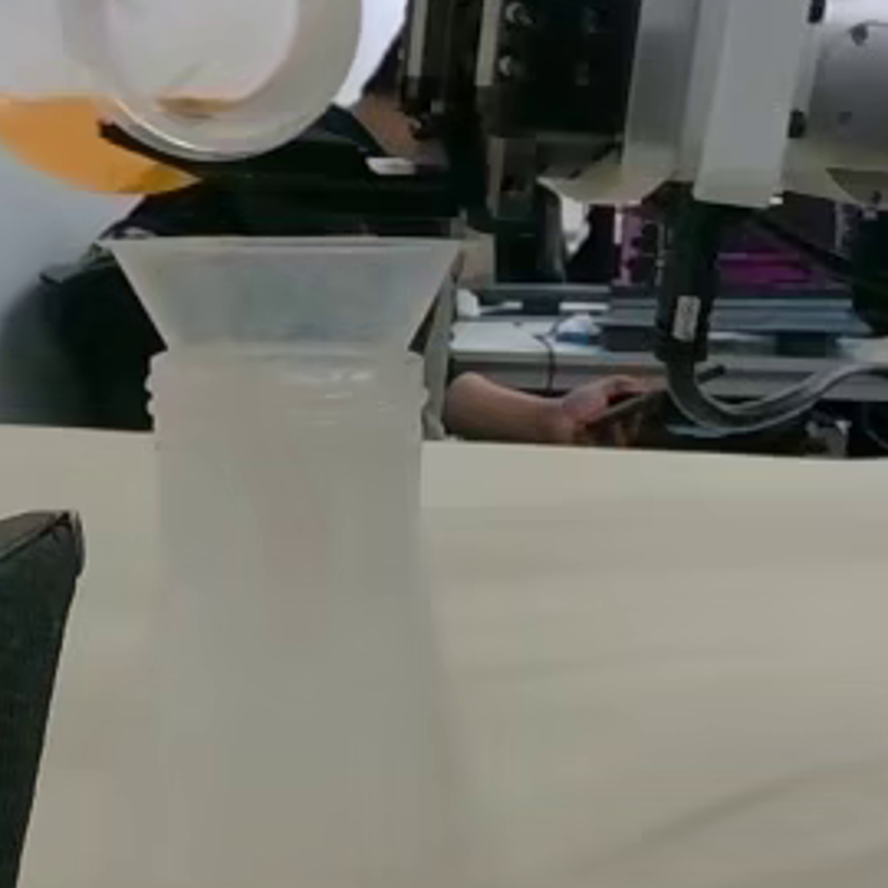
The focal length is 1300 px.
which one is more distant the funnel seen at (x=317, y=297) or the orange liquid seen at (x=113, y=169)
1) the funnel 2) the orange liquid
2
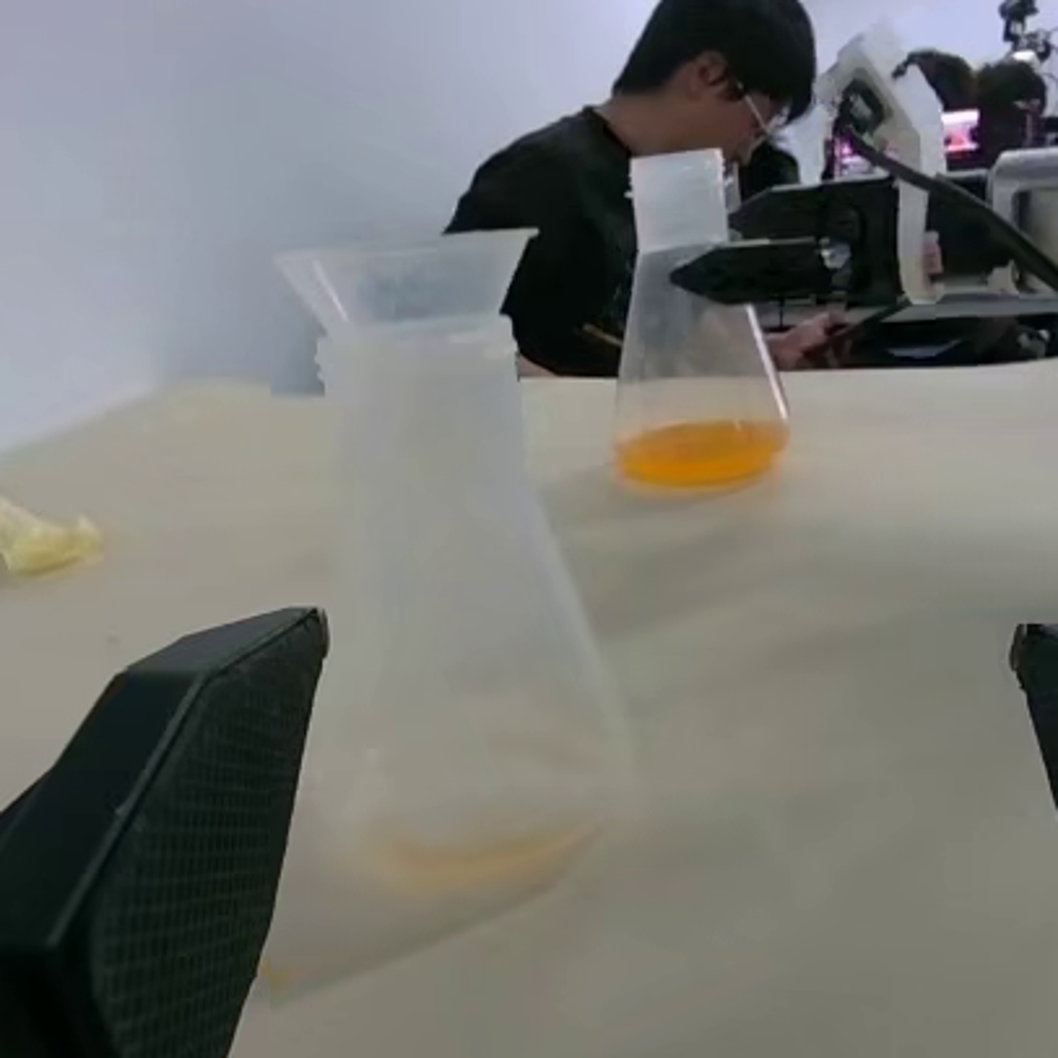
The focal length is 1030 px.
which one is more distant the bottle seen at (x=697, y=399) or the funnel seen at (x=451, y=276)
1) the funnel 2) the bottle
2
